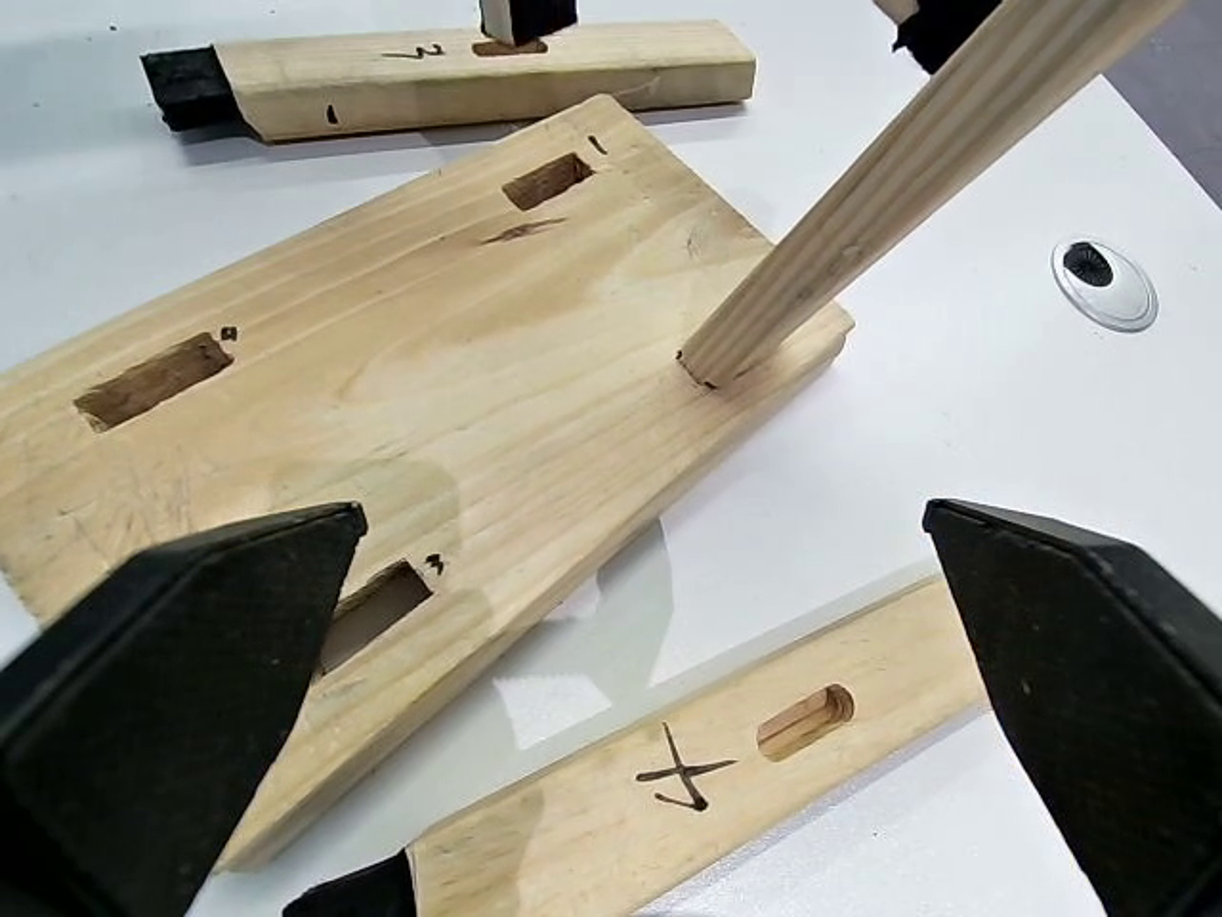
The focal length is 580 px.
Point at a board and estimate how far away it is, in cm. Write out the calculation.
Position in the image: (447, 358)
Endpoints: (245, 260), (550, 609)
Size in the image = sqrt((550 - 245)^2 + (609 - 260)^2) = 463 px
Real size: about 14.7 cm
Distance from the camera = focal length * real size / size in the image = 580 * 14.7 / 463 = 18.4 cm
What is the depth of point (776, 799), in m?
0.147
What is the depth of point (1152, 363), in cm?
26.7
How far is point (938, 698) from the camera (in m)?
0.165
